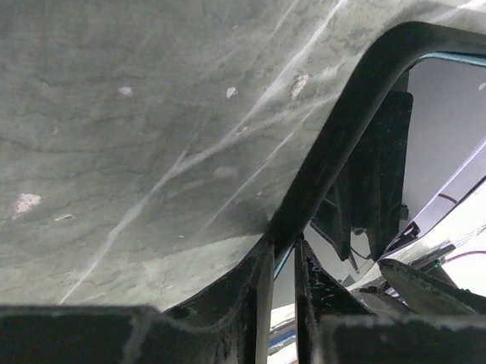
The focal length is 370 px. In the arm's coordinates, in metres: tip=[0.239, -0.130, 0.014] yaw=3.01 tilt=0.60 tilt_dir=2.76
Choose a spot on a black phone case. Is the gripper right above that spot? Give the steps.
Black phone case: pixel (339, 140)
Where the gripper would land: (271, 226)
Gap right in the image ~ 0.022 m
Gap up in the image ~ 0.049 m
Image right, in the arm's axes = (cos(yaw), sin(yaw)) = (cos(3.01), sin(3.01)) = (-0.991, 0.131)
Image up, in the arm's axes = (-sin(yaw), cos(yaw)) = (-0.131, -0.991)
Move = gap right * image right + gap up * image up = 0.022 * (-0.991, 0.131) + 0.049 * (-0.131, -0.991) = (-0.028, -0.046) m
Goal = tip + move = (0.239, -0.130) + (-0.028, -0.046) = (0.211, -0.176) m
Length of the move = sqrt((-0.028)**2 + (-0.046)**2) = 0.054 m
Lined up (within 0.02 m)? 0.054 >= 0.02, so no
